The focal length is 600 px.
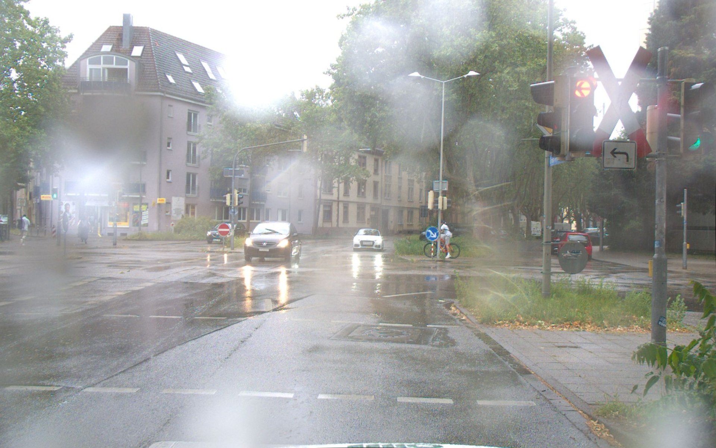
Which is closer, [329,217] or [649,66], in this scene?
[649,66]

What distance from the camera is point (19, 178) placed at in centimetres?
5722

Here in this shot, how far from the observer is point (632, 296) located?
1012 centimetres

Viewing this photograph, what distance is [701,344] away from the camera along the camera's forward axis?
7.99 m

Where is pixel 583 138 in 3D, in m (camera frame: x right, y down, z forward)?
(2.46, -0.87, 6.77)

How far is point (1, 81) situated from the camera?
131 feet

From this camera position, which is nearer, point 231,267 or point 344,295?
point 344,295

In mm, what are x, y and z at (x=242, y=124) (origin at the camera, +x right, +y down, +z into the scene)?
(-10790, -8183, 53707)

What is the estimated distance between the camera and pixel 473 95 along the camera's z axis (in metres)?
35.0

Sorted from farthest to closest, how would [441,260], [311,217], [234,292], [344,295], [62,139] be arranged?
[311,217] → [62,139] → [234,292] → [441,260] → [344,295]

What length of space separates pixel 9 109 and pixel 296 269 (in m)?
24.6

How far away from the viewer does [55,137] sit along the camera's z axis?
3913 centimetres

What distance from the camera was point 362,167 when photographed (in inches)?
2710

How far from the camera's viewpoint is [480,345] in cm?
758

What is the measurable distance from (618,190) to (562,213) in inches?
1412

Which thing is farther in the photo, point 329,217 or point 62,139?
point 329,217

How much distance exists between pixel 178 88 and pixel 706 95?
174ft

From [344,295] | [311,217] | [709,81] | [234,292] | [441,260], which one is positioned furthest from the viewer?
[311,217]

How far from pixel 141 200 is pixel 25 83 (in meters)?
11.5

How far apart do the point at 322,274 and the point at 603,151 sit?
1031cm

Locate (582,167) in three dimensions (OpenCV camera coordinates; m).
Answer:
(2.61, -0.60, 7.18)

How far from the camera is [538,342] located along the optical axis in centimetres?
784

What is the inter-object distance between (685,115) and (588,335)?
3212 millimetres
